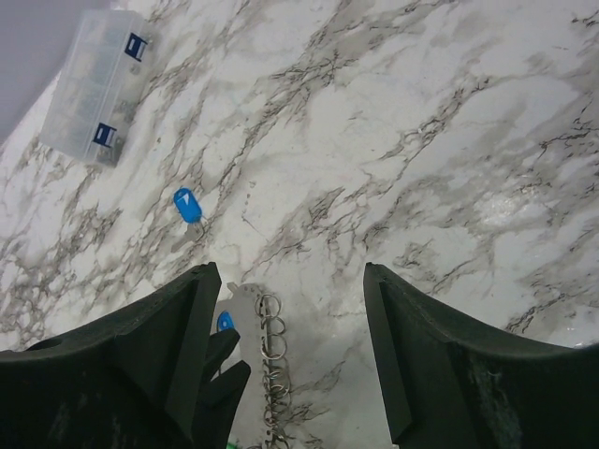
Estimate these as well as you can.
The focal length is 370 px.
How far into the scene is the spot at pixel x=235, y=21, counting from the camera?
424 millimeters
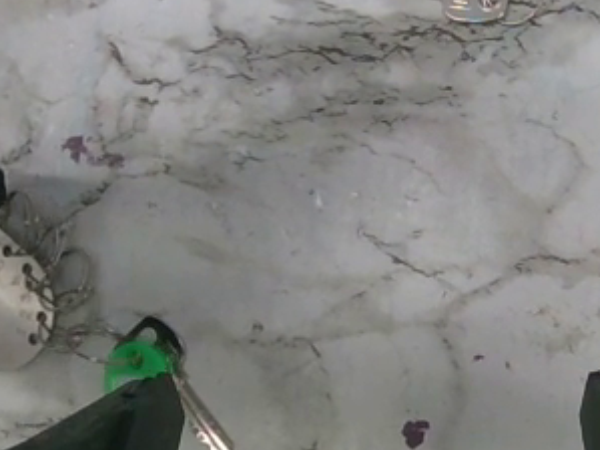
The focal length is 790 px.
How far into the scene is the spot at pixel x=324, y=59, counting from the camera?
256 millimeters
